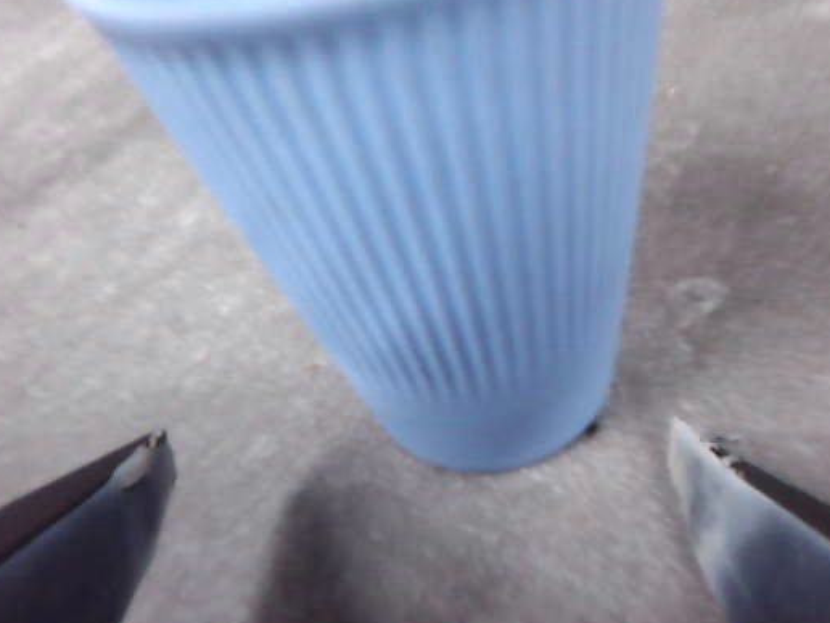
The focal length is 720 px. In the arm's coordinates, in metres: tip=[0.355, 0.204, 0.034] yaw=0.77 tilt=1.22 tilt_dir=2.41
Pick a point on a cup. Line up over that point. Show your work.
Cup: pixel (402, 200)
Where the gripper would land: (428, 450)
Error right in the image ≈ 0.006 m (measured parallel to the ground, though from here the point appears left of the landing spot)
Error up in the image ≈ -0.008 m (measured parallel to the ground, though from here the point appears above the landing spot)
Image right, in the arm's axes = (cos(yaw), sin(yaw)) = (cos(0.77), sin(0.77)) = (0.718, 0.696)
Image up, in the arm's axes = (-sin(yaw), cos(yaw)) = (-0.696, 0.718)
Move = error right × image right + error up × image up = 0.006 × (0.718, 0.696) + (-0.008) × (-0.696, 0.718) = (0.010, -0.002) m
New position = tip + move = (0.355, 0.204) + (0.010, -0.002) = (0.365, 0.202) m
Length of the move = √(0.010² + (-0.002)²) = 0.010 m
Lined up before moving (within 0.02 m)? 0.010 < 0.02, so yes
